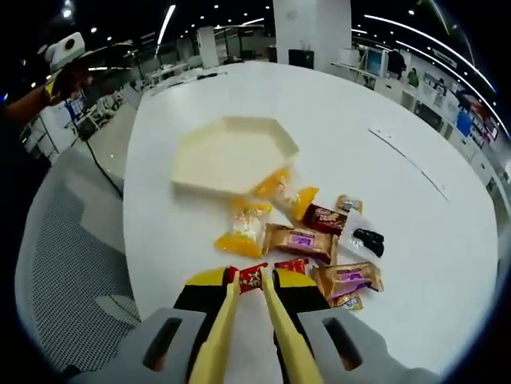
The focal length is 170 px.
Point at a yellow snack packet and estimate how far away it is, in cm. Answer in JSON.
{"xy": [243, 240], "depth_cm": 17.7}
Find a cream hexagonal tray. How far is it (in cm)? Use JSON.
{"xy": [233, 152], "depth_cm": 29.7}
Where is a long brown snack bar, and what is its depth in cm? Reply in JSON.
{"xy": [300, 242], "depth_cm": 16.8}
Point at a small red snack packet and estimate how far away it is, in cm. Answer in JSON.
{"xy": [251, 279], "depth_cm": 12.7}
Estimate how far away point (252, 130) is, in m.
0.332
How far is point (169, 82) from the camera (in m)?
0.979
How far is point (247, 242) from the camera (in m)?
0.175
